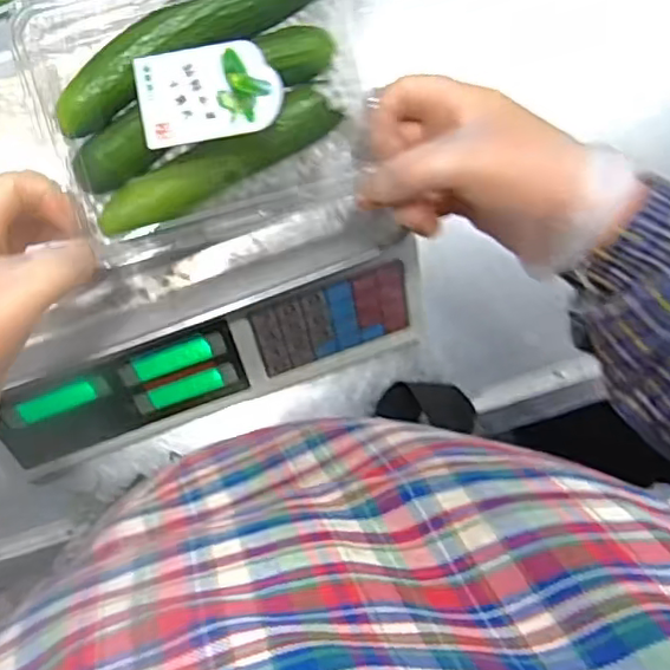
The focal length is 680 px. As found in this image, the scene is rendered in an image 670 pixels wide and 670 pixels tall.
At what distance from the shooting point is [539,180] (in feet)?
1.044

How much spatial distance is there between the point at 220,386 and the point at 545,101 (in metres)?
0.838

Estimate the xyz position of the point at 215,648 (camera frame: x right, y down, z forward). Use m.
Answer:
(-0.037, 0.089, 0.201)

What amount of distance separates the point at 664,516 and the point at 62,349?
32.5 centimetres

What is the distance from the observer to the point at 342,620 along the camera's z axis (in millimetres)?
212

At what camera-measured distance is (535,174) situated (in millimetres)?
317

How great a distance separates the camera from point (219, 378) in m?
0.491

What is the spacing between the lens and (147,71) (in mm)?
295

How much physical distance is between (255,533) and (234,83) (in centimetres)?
19.7

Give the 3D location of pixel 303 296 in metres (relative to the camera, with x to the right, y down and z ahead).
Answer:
(-0.027, -0.028, 0.472)

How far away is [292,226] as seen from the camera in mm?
438

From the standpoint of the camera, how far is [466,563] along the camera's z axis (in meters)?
0.241

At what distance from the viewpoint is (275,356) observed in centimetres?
49.6

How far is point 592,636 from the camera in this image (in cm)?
21.2

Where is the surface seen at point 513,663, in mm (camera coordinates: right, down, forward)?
(44, 88, 208)

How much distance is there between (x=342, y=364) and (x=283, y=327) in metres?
0.066

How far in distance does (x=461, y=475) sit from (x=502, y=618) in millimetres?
56
